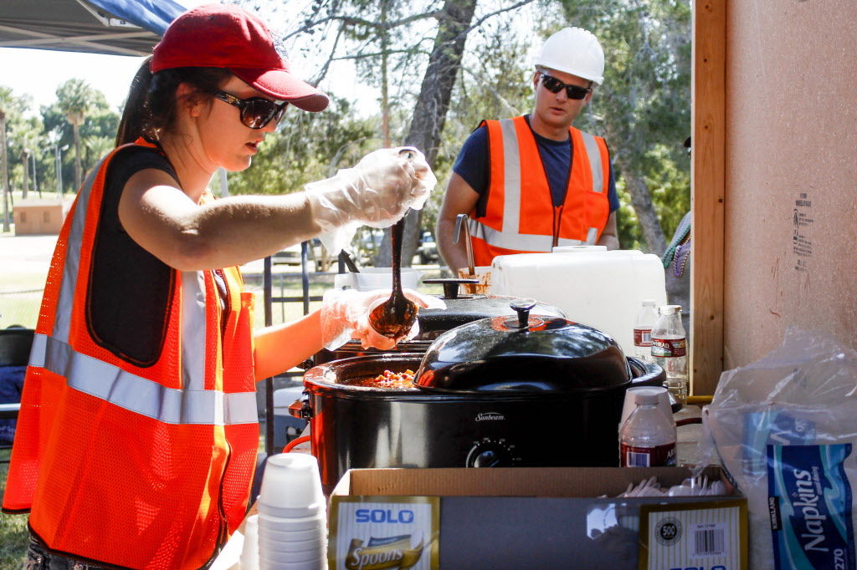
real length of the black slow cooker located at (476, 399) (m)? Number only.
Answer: 0.52
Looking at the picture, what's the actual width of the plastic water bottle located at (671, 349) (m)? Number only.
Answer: 0.07
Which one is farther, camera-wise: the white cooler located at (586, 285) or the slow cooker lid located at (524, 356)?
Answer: white cooler
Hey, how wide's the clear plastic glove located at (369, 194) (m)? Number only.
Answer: 0.10
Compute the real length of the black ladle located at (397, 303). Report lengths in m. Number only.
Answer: 0.31
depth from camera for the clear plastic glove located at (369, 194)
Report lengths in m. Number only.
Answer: 1.85
